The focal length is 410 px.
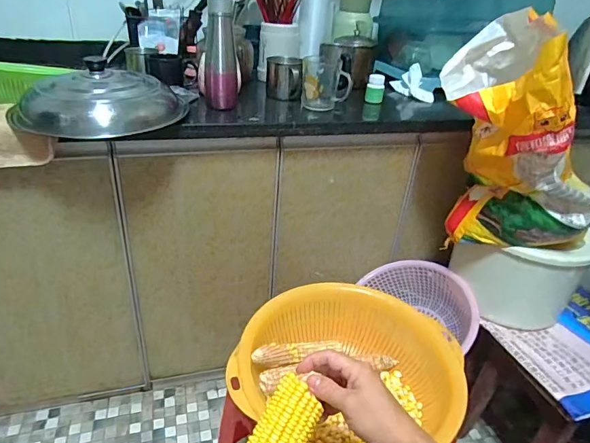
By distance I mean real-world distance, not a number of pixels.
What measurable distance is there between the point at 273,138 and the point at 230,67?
0.171 m

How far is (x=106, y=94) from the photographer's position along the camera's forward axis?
2.488 ft

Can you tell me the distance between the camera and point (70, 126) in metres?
0.707

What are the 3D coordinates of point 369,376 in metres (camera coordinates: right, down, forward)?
(0.073, 0.154, 0.416)

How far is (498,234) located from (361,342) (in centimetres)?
39.0

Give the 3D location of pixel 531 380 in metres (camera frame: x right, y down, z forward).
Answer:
(0.487, 0.327, 0.874)

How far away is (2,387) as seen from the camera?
0.995m

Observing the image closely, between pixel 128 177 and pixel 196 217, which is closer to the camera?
pixel 128 177

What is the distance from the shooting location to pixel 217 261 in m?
0.999

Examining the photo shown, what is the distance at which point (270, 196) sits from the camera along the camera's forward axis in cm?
95.8

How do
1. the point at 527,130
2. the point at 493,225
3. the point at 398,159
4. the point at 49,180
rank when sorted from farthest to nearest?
the point at 398,159, the point at 493,225, the point at 49,180, the point at 527,130

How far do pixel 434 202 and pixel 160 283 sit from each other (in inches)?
29.11

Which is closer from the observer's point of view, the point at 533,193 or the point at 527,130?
the point at 527,130

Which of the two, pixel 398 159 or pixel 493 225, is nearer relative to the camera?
pixel 493 225

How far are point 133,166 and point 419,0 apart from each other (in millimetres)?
910

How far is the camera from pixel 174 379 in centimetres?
121.7

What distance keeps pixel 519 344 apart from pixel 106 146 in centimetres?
98.2

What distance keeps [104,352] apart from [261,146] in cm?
67.2

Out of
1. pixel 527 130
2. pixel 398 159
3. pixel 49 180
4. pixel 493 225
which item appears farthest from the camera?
pixel 398 159

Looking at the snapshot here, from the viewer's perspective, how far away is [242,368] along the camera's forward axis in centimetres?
56.0

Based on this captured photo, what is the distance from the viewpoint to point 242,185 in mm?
921

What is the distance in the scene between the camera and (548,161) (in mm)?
725

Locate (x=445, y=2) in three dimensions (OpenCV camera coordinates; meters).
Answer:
(0.409, -0.598, 1.117)
